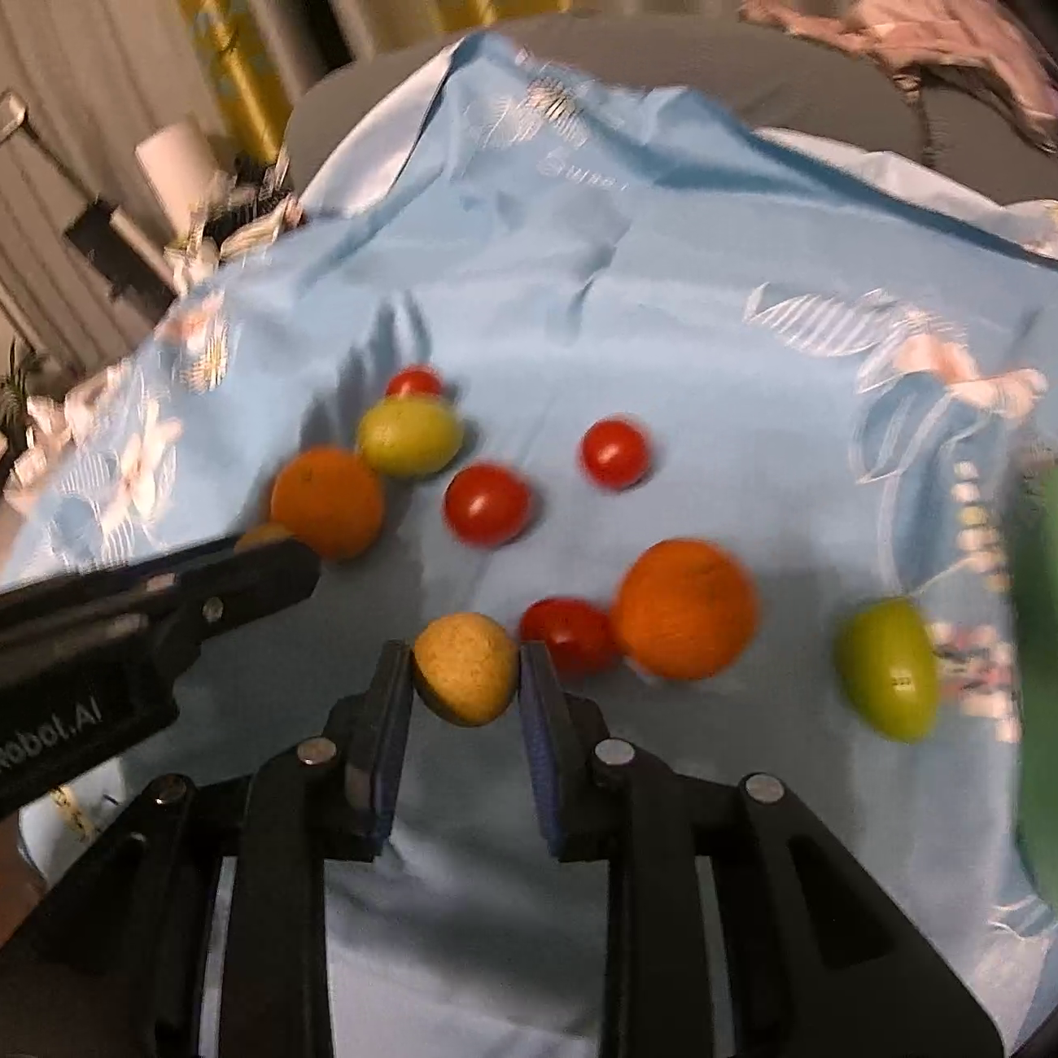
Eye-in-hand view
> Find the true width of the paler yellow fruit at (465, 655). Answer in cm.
2.3 cm
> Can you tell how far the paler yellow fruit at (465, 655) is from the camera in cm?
That's 10.7 cm.
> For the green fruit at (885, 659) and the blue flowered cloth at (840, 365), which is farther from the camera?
The blue flowered cloth is the farther one.
